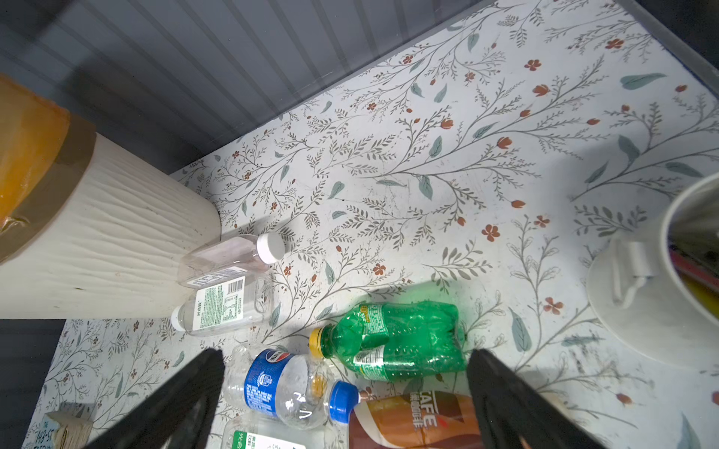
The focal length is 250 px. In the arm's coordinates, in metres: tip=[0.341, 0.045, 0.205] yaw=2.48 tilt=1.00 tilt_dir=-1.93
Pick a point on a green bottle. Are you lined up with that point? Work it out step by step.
Green bottle: at (393, 342)
Going straight down, the gripper lands at: (421, 360)
Gap right in the picture ≈ -0.025 m
Gap up in the picture ≈ 0.013 m
Picture right, in the arm's axes = (cos(yaw), sin(yaw)) = (cos(2.48), sin(2.48)) = (-0.789, 0.614)
Picture up, in the arm's axes = (-sin(yaw), cos(yaw)) = (-0.614, -0.789)
Move = gap right · picture right + gap up · picture up = -0.025 · (-0.789, 0.614) + 0.013 · (-0.614, -0.789) = (0.012, -0.026) m
New position = tip + move = (0.341, 0.045) + (0.012, -0.026) = (0.353, 0.019) m
Length of the move = √(0.012² + (-0.026)²) = 0.029 m
Lined up (within 0.02 m)? 0.029 ≥ 0.02, so no
